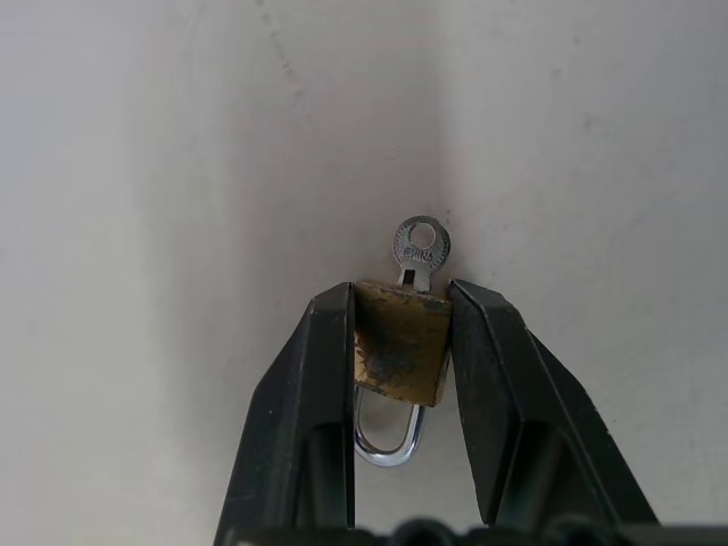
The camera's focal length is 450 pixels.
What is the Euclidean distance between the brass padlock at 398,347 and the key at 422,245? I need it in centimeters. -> I'd say 2.3cm.
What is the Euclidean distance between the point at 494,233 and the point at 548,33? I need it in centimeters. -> I'd say 4.3cm.
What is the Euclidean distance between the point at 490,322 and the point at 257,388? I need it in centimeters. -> I'd say 4.2cm.
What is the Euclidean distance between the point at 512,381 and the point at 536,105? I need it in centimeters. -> I'd say 6.0cm.
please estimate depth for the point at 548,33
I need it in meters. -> Approximately 0.091m.
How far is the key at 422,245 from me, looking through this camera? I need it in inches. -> I'd estimate 3.9in.
